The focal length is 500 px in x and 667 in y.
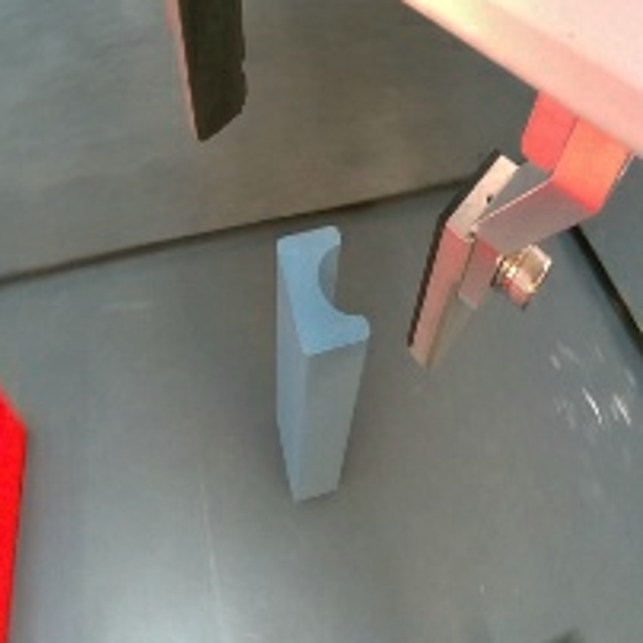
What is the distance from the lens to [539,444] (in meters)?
0.263

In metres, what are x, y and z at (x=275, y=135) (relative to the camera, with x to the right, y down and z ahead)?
(-0.028, -0.085, 0.298)

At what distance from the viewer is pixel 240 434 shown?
0.252m

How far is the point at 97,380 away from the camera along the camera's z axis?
25.8cm

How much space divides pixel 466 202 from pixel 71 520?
0.681 feet

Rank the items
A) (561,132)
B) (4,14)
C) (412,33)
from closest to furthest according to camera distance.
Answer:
(561,132) → (4,14) → (412,33)

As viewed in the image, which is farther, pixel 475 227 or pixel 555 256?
pixel 555 256

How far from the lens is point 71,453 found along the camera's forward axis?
0.240 m

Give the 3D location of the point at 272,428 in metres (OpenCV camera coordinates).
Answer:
(-0.026, 0.041, 0.255)

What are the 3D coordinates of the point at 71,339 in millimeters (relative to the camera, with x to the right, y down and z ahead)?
(-139, 7, 268)

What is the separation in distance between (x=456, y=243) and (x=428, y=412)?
0.532ft

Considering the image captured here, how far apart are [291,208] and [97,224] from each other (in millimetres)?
116

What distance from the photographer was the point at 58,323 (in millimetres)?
272

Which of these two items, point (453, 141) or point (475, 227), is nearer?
point (475, 227)

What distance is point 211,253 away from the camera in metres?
0.302

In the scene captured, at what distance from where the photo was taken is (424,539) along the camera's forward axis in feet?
0.776

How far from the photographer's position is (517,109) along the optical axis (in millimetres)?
334

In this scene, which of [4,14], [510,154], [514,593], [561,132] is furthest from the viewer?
[510,154]

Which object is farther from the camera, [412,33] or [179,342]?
[412,33]

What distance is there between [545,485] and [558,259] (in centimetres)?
11.8

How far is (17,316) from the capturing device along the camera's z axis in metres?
0.271

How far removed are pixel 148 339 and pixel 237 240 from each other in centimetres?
7.3

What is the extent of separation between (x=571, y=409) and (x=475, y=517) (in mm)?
75
